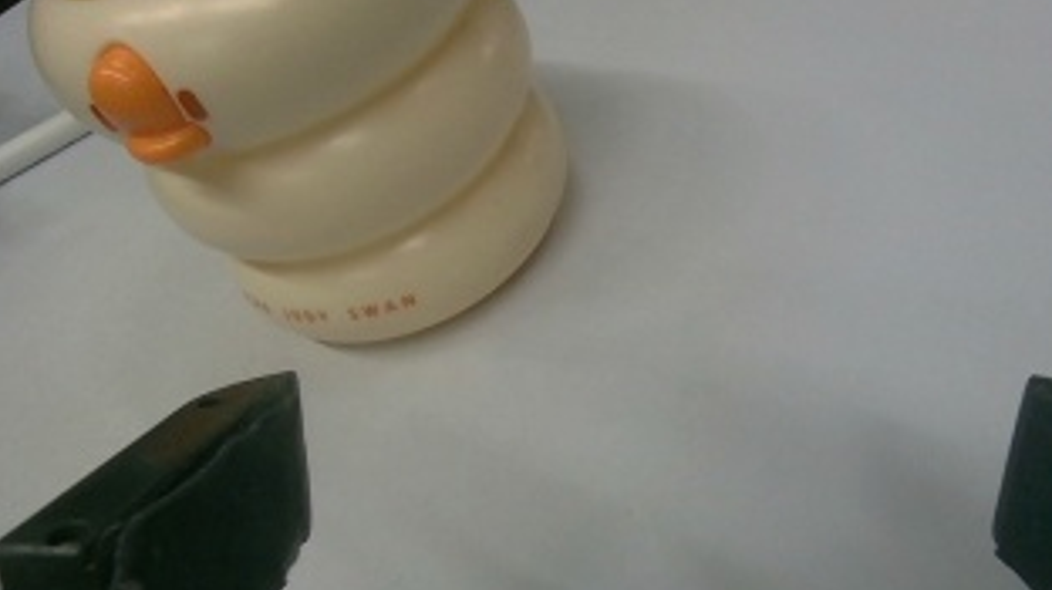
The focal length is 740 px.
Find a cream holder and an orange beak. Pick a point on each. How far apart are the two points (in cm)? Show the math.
Cream holder: pixel (311, 85), depth: about 13.8 cm
Orange beak: pixel (136, 106), depth: about 13.2 cm
Gap across the image: about 3.0 cm
Depth gap = 13.8 - 13.2 = 0.6 cm
Straight-line distance = sqrt(gap across the image^2 + depth gap^2) = sqrt(3.0^2 + 0.6^2) = 3.1 cm
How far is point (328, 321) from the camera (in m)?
0.185
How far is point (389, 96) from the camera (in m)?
0.152
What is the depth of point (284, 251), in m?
0.166
